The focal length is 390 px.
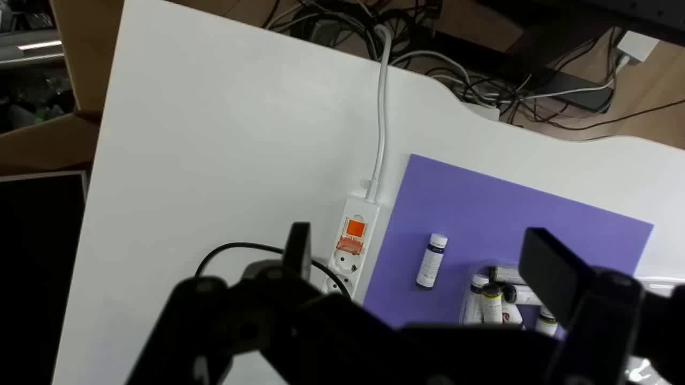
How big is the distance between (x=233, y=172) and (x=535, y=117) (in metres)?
1.168

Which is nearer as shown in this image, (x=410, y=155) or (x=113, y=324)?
(x=410, y=155)

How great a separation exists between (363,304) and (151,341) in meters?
0.522

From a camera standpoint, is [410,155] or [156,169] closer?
[410,155]

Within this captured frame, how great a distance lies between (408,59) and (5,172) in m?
1.274

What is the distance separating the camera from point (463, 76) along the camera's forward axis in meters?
1.269

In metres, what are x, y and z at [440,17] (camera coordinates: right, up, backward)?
(0.323, 0.595, -1.319)

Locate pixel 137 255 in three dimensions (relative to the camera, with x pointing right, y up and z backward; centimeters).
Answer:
(-33.5, -9.9, -63.6)

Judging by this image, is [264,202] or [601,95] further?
[601,95]

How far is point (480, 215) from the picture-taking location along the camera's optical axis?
1.776ft

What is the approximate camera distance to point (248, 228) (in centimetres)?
59.9

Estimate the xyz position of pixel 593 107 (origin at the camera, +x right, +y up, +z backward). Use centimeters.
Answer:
(84.9, 29.9, -134.0)

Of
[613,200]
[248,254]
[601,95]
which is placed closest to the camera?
[613,200]

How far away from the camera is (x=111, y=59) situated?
3.056 feet

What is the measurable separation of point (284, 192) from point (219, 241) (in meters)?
0.133

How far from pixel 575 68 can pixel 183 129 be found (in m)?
1.328

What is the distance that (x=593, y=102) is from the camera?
1.338 metres

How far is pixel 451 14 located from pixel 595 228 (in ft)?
3.383

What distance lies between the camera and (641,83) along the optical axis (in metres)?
1.353

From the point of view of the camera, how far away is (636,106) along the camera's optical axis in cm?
136.6

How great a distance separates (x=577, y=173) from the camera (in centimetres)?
51.5

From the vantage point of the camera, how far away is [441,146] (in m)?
0.536

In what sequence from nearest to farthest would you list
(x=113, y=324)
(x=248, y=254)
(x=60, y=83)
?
(x=248, y=254) → (x=113, y=324) → (x=60, y=83)
